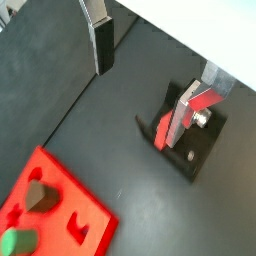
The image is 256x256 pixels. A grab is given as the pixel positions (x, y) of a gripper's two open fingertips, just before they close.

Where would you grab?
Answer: [[39, 223], [50, 177]]

